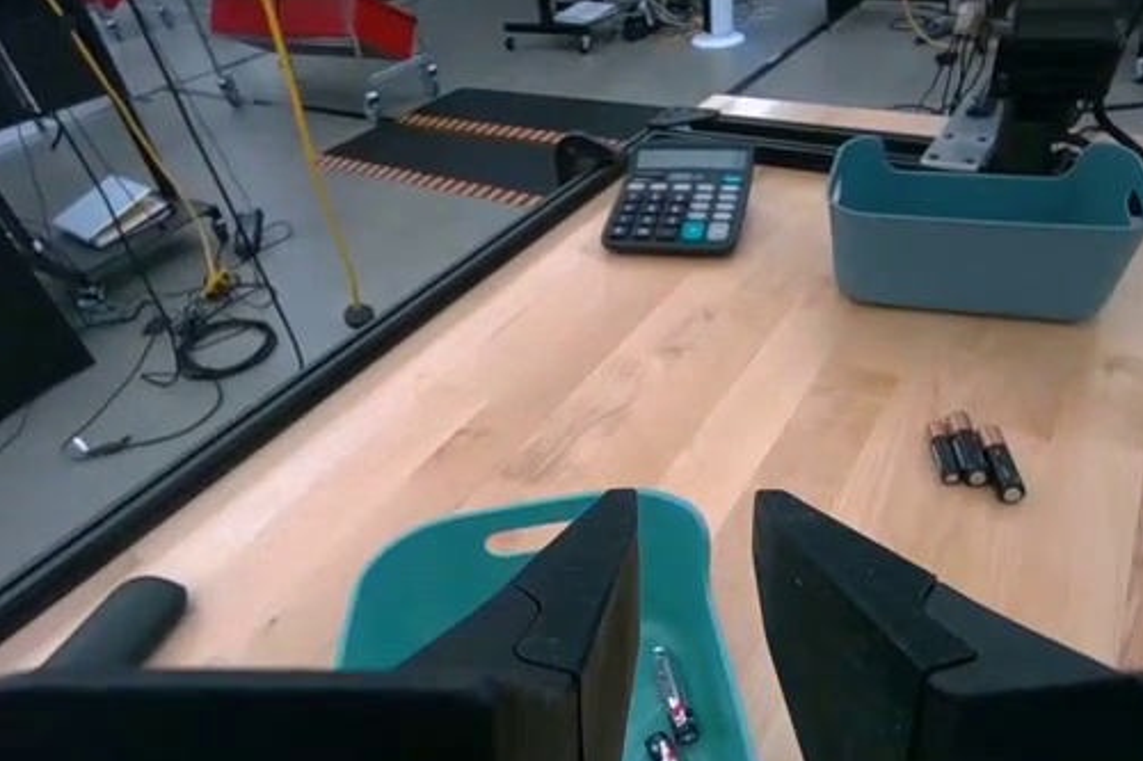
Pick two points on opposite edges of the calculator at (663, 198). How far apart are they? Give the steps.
Physical span ≈ 11.5 cm
Edge pixels: (619, 196), (745, 202)
Apparent span = sqrt((745 - 619)^2 + (202 - 196)^2) = 126 px
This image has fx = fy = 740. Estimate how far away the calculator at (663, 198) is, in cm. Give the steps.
Distance = focal length * physical span / apparent span = 740 * 11.5 / 126 = 67.5 cm
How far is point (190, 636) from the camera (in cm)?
37.9
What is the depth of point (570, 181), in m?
0.741
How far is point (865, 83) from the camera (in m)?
3.470
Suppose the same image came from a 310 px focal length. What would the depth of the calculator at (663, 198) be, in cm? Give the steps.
Distance = focal length * physical span / apparent span = 310 * 11.5 / 126 = 28.3 cm
